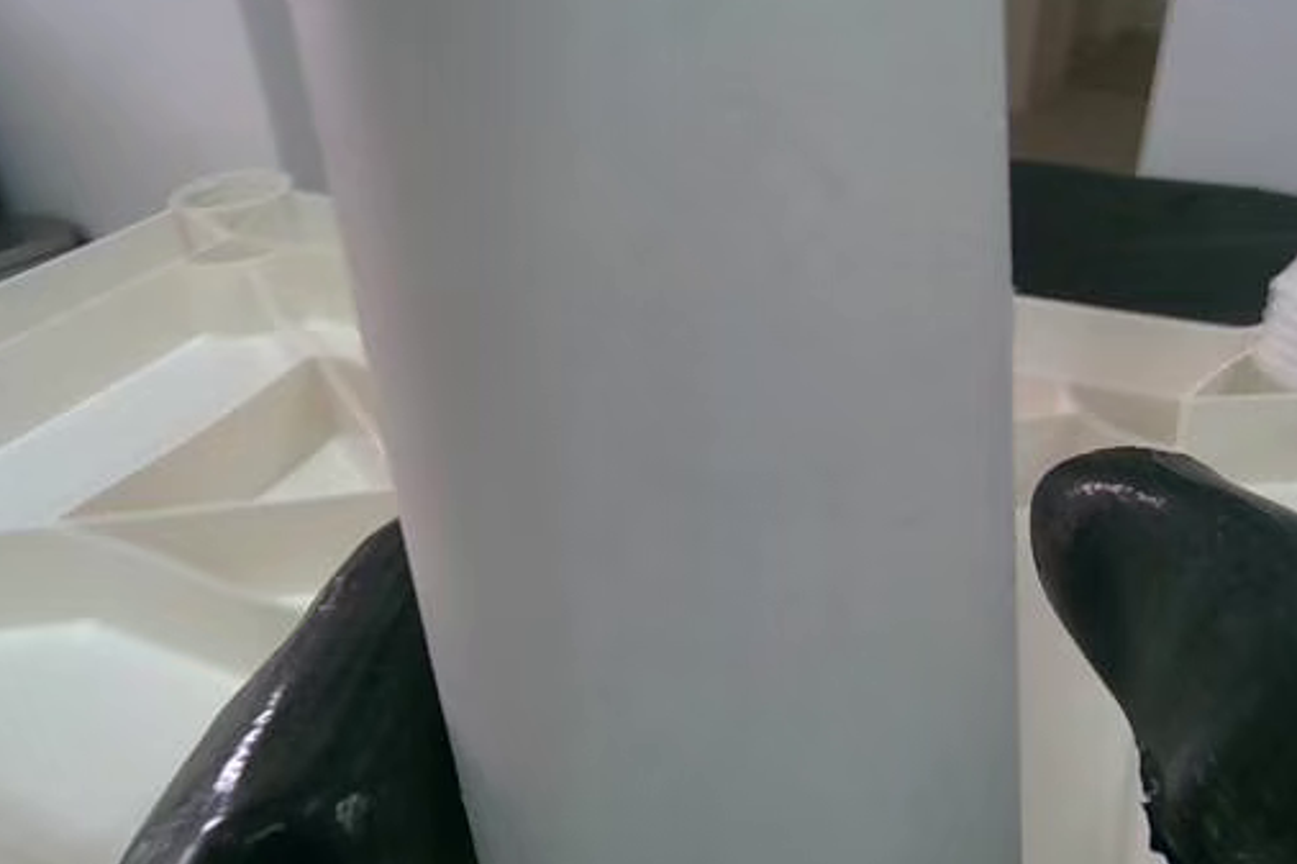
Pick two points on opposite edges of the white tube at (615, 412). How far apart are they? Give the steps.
Actual size ≈ 4.1 cm
Endpoints: (382, 418), (1008, 403)
Size in the image = sqrt((1008 - 382)^2 + (418 - 403)^2) = 626 px
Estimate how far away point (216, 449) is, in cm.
33.9
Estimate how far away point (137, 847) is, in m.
0.059
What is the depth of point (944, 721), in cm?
6.8
